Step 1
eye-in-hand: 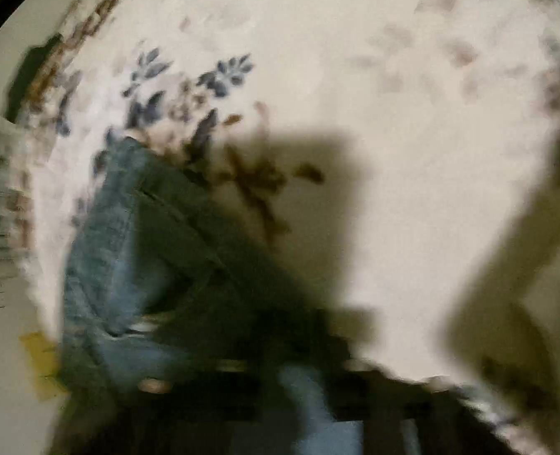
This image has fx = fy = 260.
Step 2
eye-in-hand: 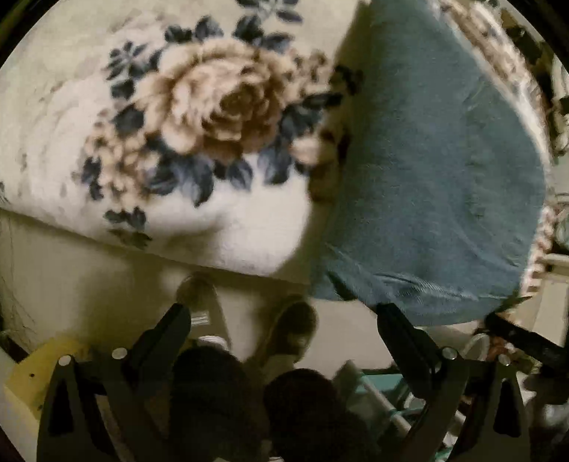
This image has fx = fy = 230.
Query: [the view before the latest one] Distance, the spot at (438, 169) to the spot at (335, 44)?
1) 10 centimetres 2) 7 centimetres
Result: 2
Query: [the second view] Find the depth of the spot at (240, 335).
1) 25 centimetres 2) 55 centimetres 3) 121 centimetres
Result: 2
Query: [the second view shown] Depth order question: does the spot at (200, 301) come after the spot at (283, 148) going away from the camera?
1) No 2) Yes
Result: 2
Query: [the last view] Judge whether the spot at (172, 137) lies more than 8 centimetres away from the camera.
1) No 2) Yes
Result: 2
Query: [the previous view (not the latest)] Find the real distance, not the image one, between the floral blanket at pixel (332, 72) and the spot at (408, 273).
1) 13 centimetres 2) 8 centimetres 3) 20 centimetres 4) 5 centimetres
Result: 2
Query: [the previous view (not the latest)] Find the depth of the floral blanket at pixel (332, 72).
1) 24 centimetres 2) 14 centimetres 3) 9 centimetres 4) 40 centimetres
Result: 3
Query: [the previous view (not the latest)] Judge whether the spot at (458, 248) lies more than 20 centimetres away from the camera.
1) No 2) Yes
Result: 1
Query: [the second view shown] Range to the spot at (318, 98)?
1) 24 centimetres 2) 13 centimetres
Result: 2
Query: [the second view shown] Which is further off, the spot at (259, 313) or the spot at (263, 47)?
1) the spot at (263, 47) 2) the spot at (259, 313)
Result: 2
